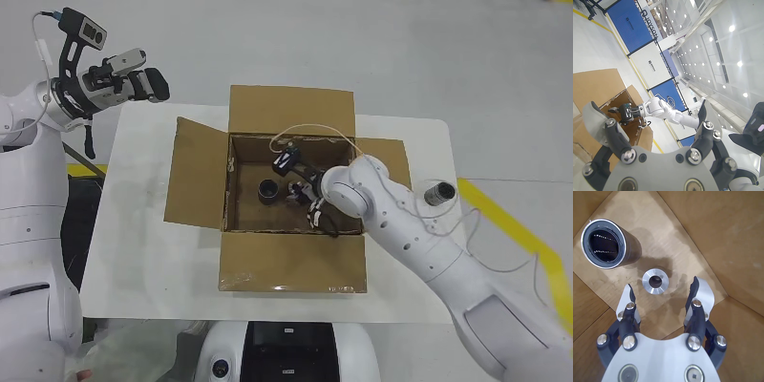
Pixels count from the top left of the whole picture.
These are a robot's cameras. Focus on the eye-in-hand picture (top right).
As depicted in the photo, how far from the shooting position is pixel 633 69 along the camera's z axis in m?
2.88

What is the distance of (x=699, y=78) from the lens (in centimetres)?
843.9

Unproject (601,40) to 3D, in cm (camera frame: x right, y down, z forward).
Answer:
(-149.3, -124.6, 176.6)

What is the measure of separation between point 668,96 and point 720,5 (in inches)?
202.05

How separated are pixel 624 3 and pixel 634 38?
39.63 inches

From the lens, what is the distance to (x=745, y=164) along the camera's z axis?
0.35 m

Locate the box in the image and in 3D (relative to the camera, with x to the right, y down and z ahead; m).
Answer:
[592, 81], at (-0.252, -0.047, 0.264)

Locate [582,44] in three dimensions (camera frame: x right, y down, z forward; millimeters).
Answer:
(-1371, -828, 1203)

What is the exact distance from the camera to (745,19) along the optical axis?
3.46 metres

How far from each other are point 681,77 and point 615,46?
6942 millimetres

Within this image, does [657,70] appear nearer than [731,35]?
Yes

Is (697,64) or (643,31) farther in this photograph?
(697,64)

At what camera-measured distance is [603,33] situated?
1943mm

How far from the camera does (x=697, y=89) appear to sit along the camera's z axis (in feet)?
27.05

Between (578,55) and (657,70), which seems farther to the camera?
(657,70)

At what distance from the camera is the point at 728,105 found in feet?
20.89

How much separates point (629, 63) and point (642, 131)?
290.5cm

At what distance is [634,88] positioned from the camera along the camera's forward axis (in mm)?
599
